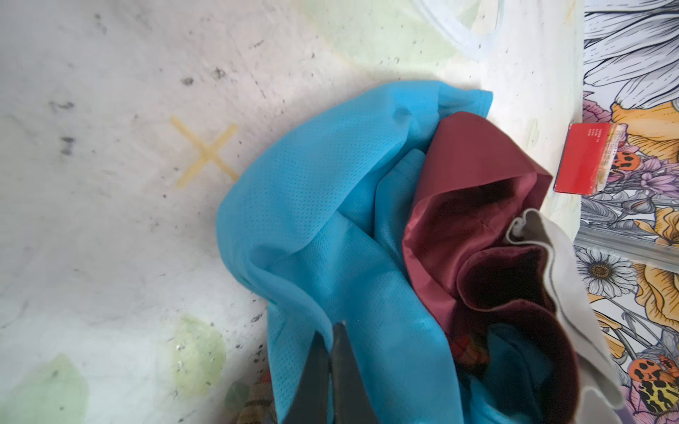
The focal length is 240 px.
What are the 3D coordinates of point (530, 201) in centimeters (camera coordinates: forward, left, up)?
(15.5, -13.0, 0.2)

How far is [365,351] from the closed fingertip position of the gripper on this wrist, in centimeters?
2.1

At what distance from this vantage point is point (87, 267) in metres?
0.083

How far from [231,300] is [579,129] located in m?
0.525

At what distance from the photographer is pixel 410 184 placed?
13.9 cm

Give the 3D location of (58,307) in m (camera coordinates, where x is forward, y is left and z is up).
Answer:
(0.081, 0.093, -0.033)

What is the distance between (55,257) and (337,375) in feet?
0.320

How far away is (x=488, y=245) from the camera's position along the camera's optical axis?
13.3 centimetres

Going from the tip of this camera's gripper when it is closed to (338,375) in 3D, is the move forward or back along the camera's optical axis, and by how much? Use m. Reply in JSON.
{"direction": "back", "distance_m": 0.027}

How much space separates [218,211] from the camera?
10.1 centimetres

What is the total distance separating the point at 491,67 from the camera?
8.22 inches

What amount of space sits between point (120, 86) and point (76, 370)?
9.7 cm

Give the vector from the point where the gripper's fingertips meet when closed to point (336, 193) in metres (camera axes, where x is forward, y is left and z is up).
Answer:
(0.011, -0.003, 0.055)

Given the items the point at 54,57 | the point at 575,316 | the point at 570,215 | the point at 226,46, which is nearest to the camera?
the point at 54,57

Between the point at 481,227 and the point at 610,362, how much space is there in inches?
2.83

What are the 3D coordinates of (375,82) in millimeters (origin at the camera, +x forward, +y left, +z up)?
(139, -26, 67)

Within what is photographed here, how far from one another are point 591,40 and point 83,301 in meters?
0.608

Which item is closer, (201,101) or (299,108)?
(201,101)

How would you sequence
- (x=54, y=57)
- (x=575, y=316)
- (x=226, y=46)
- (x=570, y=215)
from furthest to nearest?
1. (x=570, y=215)
2. (x=575, y=316)
3. (x=226, y=46)
4. (x=54, y=57)

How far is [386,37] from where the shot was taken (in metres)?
0.136

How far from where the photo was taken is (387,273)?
0.120m

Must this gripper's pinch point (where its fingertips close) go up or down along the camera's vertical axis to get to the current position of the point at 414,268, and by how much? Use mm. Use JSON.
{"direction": "up", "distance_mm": 20}

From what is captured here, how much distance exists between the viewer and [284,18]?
103mm

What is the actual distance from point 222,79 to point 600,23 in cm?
52.5

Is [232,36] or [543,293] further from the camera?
[543,293]

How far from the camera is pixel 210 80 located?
93 mm

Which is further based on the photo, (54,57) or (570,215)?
(570,215)
